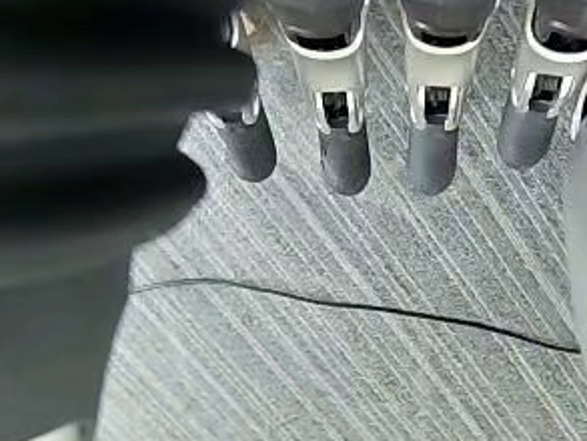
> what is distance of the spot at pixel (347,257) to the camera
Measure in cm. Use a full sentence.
From where the picture was taken, the spot at pixel (347,257) is about 75.6 cm away.
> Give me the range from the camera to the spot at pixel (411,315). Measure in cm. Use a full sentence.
The camera sees the spot at pixel (411,315) at a depth of 76.5 cm.
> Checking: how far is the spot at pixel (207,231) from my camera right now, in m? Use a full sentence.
The range from the camera to the spot at pixel (207,231) is 0.813 m.
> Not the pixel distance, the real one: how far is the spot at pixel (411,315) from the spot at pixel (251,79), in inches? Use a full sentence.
As the crow flies, the spot at pixel (411,315) to the spot at pixel (251,79) is 28.1 in.
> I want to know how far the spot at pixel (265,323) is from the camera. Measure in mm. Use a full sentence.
Looking through the camera, the spot at pixel (265,323) is about 859 mm away.
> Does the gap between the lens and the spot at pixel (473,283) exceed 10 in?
yes
